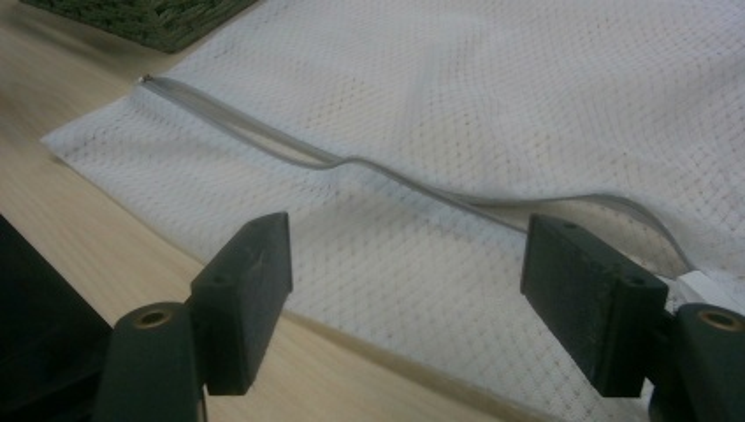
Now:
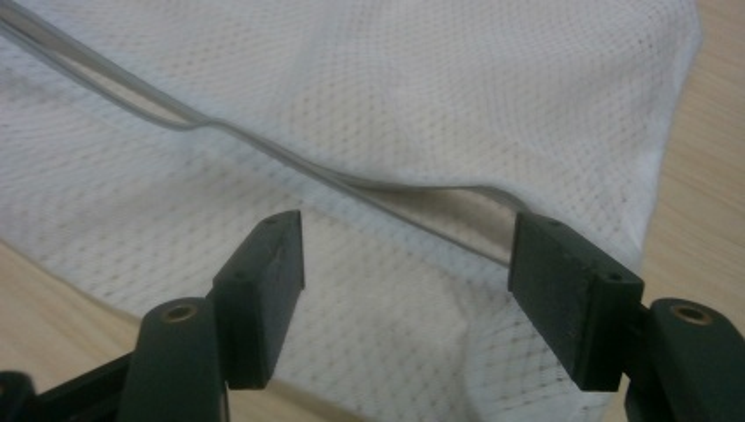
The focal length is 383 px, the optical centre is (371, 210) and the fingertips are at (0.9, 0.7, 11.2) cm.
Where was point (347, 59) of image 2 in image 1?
[451, 97]
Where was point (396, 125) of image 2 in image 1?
[505, 148]
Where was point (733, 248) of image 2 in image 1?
out of view
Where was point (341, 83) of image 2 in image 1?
[450, 117]
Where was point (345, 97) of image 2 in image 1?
[455, 129]
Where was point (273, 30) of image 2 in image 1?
[382, 81]
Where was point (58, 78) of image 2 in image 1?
[228, 139]
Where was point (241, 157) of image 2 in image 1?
[377, 186]
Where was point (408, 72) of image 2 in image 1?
[507, 101]
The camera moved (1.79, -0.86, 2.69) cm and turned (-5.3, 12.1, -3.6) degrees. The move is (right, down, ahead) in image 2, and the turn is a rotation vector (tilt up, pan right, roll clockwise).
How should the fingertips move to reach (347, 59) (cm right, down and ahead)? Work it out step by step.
Same point in image 1: (451, 97)
Lens distortion: small
With the camera's turn undone = (451, 97) rotated by (5.3, -12.1, 3.6) degrees = (378, 63)
Parallax in x = 378 - 347 = 31 px
Pixels from centre = 378 - 371 = 7 px
Depth = (focal length * move right - pixels from centre * move ahead) / parallax = (383 * 1.79 - 7 * 2.69) / 31 = (685.57 - 18.83) / 31 = 666.74 / 31 = 21.5 cm
Right of the camera = (x - centre x) * depth / focal length = (347 - 371) * 21.5 / 383 = -1.3 cm
Down from the camera = (y - centre y) * depth / focal length = (59 - 210) * 21.5 / 383 = -8.5 cm
From the fingertips = (right, down, depth) - fingertips = (-1.3, -8.5, 21.5) - (0.9, 0.7, 11.2) = (-2.2, -9.2, 10.3) cm
Between the fingers? no
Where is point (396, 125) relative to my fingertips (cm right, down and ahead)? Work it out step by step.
Same point in image 1: (505, 148)
Lens distortion: small
With the camera's turn undone = (505, 148) rotated by (5.3, -12.1, 3.6) degrees = (425, 121)
Parallax in x = 425 - 396 = 29 px
Pixels from centre = 425 - 371 = 54 px
Depth = (focal length * move right - pixels from centre * move ahead) / parallax = (383 * 1.79 - 54 * 2.69) / 29 = (685.57 - 145.26) / 29 = 540.31 / 29 = 18.6 cm
Right of the camera = (x - centre x) * depth / focal length = (396 - 371) * 18.6 / 383 = 1.2 cm
Down from the camera = (y - centre y) * depth / focal length = (125 - 210) * 18.6 / 383 = -4.1 cm
From the fingertips = (right, down, depth) - fingertips = (1.2, -4.1, 18.6) - (0.9, 0.7, 11.2) = (0.3, -4.8, 7.4) cm
Between the fingers? no
